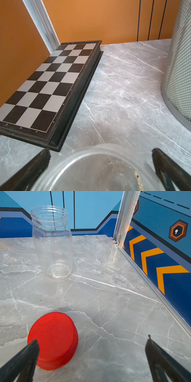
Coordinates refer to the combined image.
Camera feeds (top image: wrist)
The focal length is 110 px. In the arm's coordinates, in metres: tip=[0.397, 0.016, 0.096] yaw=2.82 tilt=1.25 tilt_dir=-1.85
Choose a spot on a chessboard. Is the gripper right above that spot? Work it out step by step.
Chessboard: pixel (45, 86)
Going straight down, the gripper lands at: (110, 173)
Gap right in the picture ≈ -0.140 m
Gap up in the picture ≈ 0.157 m
Picture right, in the arm's axes = (cos(yaw), sin(yaw)) = (cos(2.82), sin(2.82)) = (-0.949, 0.316)
Picture up, in the arm's axes = (-sin(yaw), cos(yaw)) = (-0.316, -0.949)
Move = gap right × picture right + gap up × picture up = -0.140 × (-0.949, 0.316) + 0.157 × (-0.316, -0.949) = (0.083, -0.193) m
New position = tip + move = (0.397, 0.016) + (0.083, -0.193) = (0.480, -0.177) m
Distance to move = √(0.083² + (-0.193)²) = 0.210 m
Lined up (within 0.02 m)? 0.210 ≥ 0.02, so no
